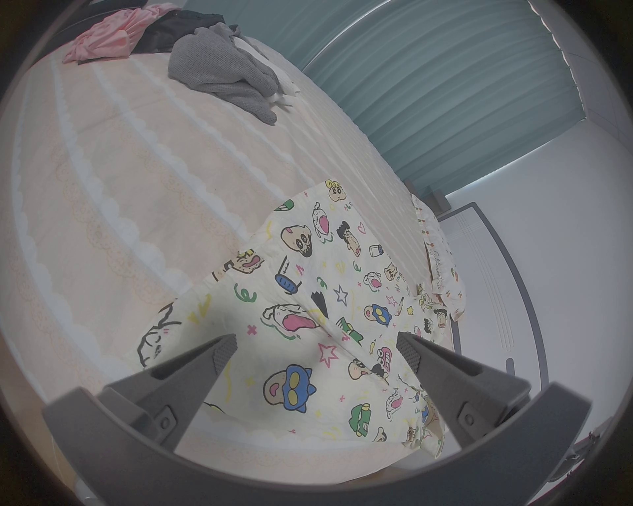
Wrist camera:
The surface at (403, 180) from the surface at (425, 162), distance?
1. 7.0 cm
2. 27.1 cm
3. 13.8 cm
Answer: 2. 27.1 cm
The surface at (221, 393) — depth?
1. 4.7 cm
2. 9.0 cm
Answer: 2. 9.0 cm
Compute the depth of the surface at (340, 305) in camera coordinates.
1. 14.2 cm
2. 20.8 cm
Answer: 2. 20.8 cm
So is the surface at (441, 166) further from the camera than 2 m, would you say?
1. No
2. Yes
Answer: 1. No
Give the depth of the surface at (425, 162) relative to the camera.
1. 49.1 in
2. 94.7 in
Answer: 1. 49.1 in
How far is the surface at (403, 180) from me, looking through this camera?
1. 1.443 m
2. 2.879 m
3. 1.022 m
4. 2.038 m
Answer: 1. 1.443 m
